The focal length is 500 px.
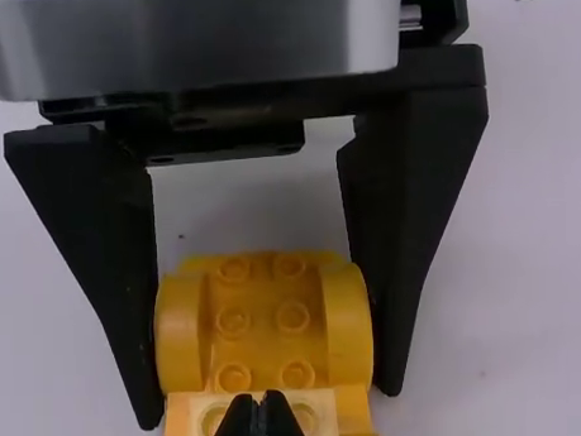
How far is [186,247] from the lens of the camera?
17.5 centimetres

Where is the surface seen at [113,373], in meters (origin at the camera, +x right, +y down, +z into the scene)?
(-0.055, 0.048, 0.148)

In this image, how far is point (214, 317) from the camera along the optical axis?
0.435 feet

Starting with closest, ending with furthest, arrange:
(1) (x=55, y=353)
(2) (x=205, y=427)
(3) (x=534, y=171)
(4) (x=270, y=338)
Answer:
(2) (x=205, y=427), (4) (x=270, y=338), (1) (x=55, y=353), (3) (x=534, y=171)

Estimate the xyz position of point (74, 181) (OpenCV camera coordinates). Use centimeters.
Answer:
(-4.6, -0.8, 10.3)

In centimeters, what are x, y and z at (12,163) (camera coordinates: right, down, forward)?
(-5.8, -1.1, 10.0)

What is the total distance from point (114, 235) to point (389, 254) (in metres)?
0.065

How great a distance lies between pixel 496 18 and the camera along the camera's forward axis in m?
0.248

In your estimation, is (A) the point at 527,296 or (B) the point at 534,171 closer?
(A) the point at 527,296

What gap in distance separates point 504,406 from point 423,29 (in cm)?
10.3

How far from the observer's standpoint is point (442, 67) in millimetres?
107

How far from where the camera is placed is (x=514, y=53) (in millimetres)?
232

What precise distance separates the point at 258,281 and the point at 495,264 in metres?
0.081

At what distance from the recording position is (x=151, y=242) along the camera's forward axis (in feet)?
0.442

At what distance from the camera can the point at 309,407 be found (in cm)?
10.5

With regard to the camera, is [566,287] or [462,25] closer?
[462,25]

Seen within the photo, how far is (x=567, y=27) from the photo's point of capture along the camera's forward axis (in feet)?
0.791

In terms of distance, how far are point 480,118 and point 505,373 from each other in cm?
7.7

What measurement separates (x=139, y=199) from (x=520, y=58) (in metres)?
0.187

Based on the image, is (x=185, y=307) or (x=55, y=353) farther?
(x=55, y=353)

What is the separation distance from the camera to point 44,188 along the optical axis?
103mm

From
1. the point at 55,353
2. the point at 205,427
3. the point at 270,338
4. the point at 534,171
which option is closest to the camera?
the point at 205,427

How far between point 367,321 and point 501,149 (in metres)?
0.110
